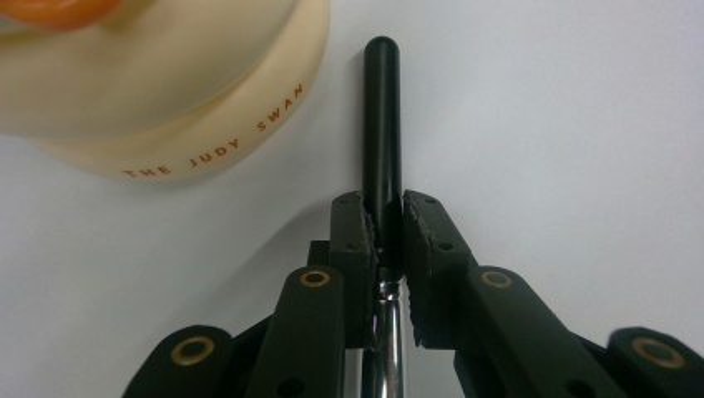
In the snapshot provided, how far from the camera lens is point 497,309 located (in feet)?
0.20

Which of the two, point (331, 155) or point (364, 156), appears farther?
point (331, 155)

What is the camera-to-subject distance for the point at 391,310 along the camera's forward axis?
84mm

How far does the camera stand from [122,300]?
110 millimetres

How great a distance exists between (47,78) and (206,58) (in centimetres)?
2.4

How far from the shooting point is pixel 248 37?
2.80 inches

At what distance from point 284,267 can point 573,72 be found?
117 millimetres

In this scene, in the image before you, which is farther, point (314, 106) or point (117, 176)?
point (314, 106)

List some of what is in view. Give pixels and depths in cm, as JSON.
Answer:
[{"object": "black-handled brush", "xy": [382, 125], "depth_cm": 9.2}]

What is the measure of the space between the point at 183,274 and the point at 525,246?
10.6 cm

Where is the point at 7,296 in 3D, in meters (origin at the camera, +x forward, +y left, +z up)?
(0.111, 0.106, -0.030)

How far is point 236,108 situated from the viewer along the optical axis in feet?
0.29

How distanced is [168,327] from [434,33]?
13.0 centimetres

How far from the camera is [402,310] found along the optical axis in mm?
85

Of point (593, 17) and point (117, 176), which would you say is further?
point (593, 17)

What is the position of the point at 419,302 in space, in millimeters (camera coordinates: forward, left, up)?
(77, -14, -22)

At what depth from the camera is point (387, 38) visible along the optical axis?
9.6 cm

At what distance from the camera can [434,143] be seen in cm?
11.8
